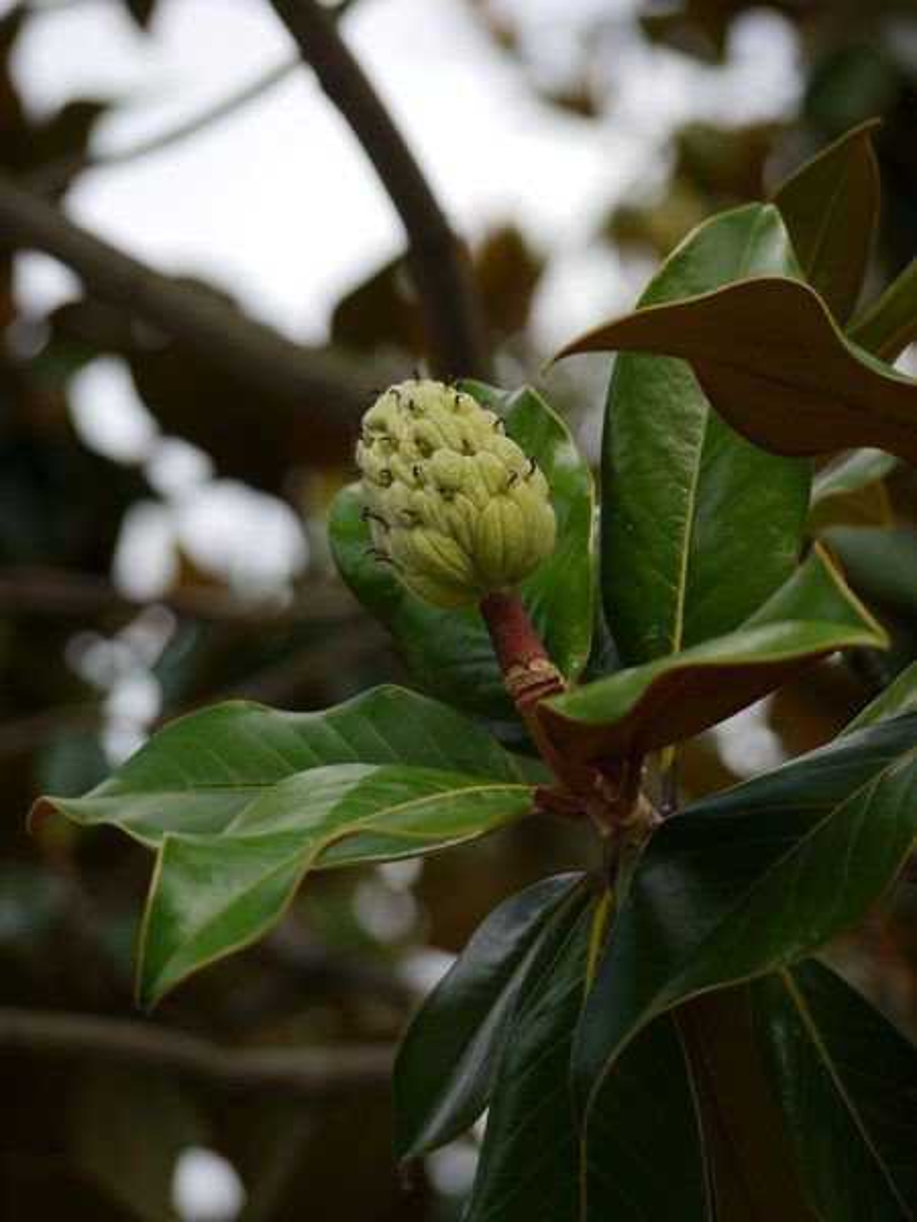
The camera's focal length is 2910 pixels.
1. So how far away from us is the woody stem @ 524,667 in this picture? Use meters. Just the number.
0.860
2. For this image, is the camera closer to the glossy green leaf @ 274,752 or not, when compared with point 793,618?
Nope.
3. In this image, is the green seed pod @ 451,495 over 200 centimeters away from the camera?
Nope.
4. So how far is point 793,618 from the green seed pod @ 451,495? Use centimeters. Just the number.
14.4
